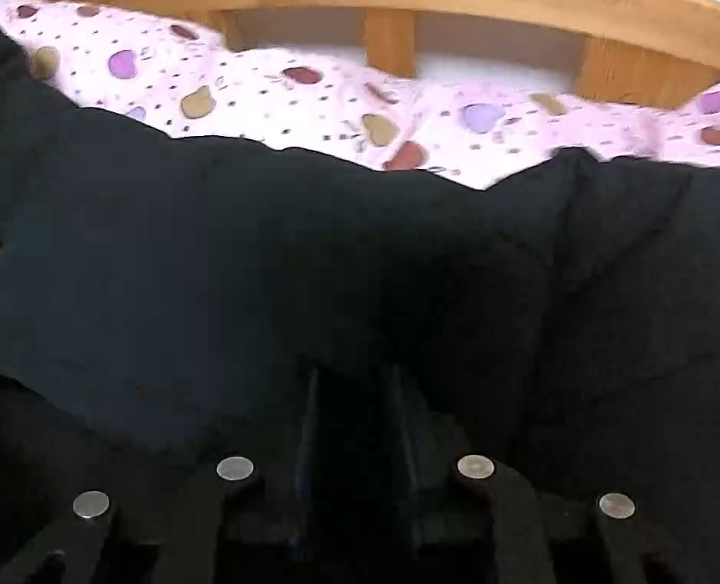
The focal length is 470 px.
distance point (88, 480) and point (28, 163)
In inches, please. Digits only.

4.2

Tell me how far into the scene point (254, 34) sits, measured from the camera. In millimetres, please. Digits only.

406

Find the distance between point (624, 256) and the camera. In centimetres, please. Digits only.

9.9

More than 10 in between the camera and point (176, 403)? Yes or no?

No

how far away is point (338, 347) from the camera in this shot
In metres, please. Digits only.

0.103

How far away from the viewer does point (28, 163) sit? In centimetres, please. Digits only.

12.7

